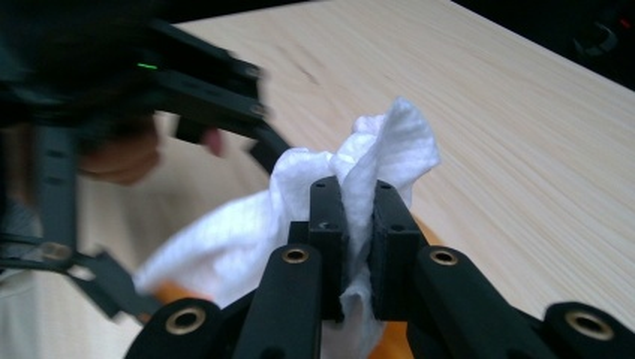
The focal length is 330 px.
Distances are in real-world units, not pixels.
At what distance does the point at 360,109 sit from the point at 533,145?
168mm

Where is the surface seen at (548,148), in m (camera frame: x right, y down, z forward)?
(0.219, -0.029, 0.305)

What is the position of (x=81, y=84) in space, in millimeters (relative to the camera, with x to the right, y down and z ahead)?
(-93, -37, 127)

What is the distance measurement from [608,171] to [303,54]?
0.33m

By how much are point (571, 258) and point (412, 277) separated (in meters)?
0.22

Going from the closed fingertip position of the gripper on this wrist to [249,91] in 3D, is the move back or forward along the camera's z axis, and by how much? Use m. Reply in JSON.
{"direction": "forward", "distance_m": 0.064}

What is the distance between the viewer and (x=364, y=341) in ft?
0.26

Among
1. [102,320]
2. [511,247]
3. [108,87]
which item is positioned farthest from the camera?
[511,247]

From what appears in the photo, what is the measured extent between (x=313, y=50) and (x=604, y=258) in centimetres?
34.8

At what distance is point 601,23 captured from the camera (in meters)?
1.36

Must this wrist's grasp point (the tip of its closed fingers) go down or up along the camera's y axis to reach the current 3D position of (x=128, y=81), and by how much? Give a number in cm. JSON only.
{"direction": "up", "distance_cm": 4.8}

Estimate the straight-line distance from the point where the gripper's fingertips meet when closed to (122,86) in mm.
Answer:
105

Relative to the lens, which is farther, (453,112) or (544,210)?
(453,112)

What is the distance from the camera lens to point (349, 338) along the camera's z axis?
0.08 metres

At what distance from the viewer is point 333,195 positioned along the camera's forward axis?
0.09 m

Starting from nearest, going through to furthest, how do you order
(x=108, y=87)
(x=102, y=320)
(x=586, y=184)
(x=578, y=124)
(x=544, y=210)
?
(x=108, y=87) < (x=102, y=320) < (x=544, y=210) < (x=586, y=184) < (x=578, y=124)

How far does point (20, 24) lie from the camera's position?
0.340 feet

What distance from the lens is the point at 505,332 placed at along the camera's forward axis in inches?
1.89

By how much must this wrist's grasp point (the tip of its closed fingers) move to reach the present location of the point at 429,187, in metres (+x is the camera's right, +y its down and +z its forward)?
(0.082, 0.000, 0.150)

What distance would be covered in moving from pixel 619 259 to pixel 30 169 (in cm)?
34.2

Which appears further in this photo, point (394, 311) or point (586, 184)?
point (586, 184)

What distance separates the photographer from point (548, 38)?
4.554ft

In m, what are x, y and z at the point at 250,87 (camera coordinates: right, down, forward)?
(-0.036, -0.050, 0.175)

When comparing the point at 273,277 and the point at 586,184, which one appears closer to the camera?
the point at 273,277

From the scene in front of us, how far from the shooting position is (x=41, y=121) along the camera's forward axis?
0.12 m

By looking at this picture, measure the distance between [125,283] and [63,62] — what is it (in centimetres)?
8.5

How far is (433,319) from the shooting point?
63 millimetres
